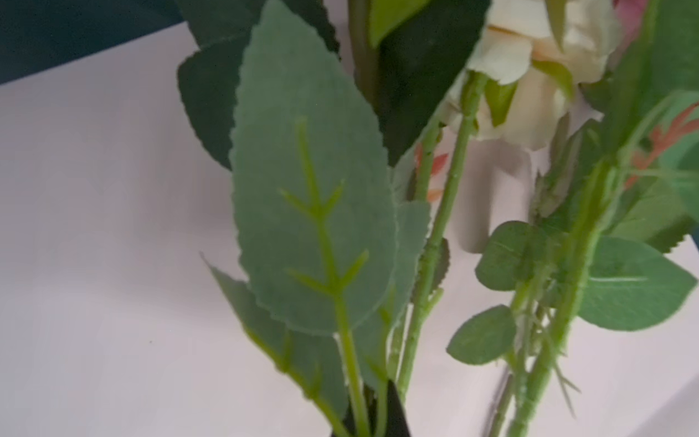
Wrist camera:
Roughly how far is pixel (101, 343) from pixel (279, 385) in the actual scene?
5.7 cm
depth from camera for pixel (102, 12)
10.9 cm
Would you say pixel (279, 385) lies more than 7.2 cm from where the camera is? (Y/N)
Y
What is the distance between the camera and pixel (101, 343)?
11.7 cm
Which is further off, pixel (494, 376) or pixel (17, 173)?
pixel (494, 376)
Tell me the distance from the viewpoint to pixel (24, 248).
10.9 cm
